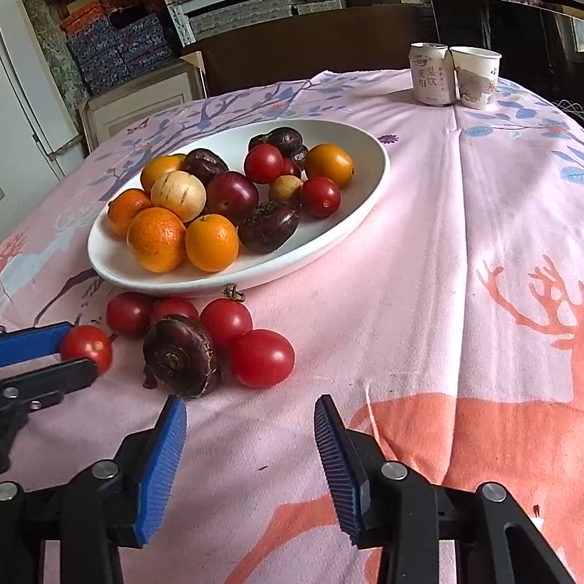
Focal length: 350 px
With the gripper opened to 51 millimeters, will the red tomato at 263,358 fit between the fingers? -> yes
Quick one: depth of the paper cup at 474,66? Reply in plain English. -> Roughly 292 millimeters from the viewpoint.
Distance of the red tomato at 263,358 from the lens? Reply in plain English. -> 163 millimeters or so.
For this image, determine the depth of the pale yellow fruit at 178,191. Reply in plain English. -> 227 millimeters.
